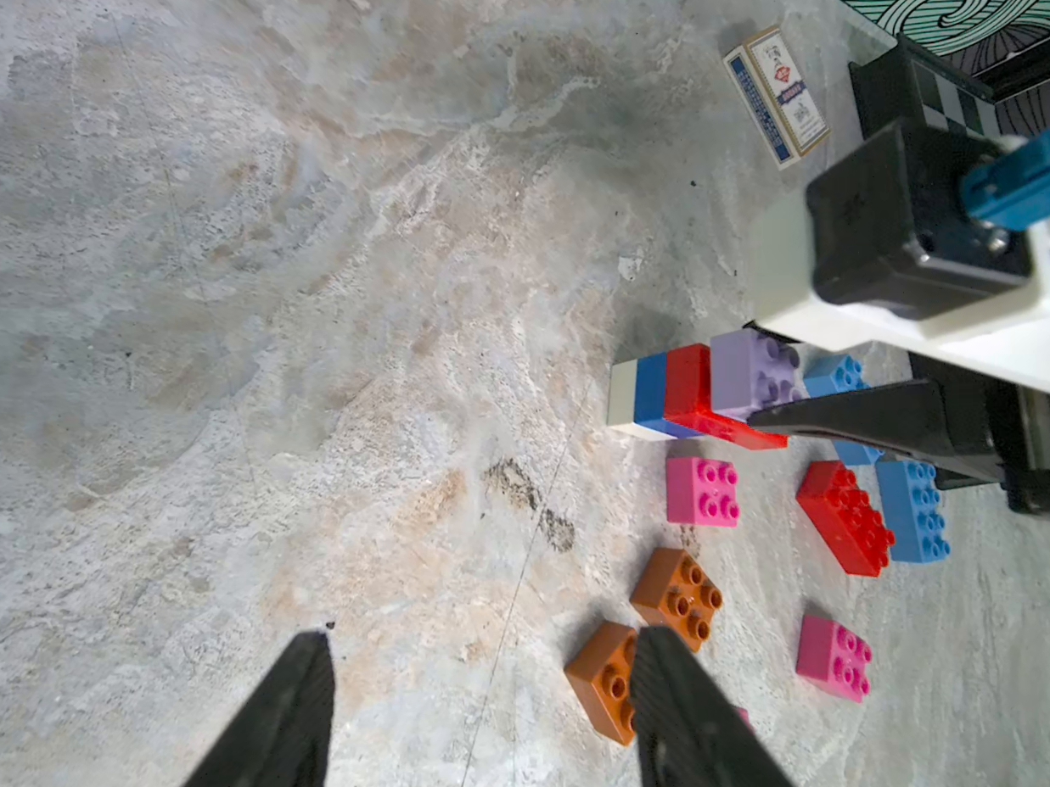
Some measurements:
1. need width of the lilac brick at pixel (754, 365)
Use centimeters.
3.6 cm.
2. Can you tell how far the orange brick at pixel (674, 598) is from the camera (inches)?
10.7 in.
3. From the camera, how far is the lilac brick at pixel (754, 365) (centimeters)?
24.4 cm.
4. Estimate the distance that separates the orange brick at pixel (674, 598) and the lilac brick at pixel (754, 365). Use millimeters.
111 mm.
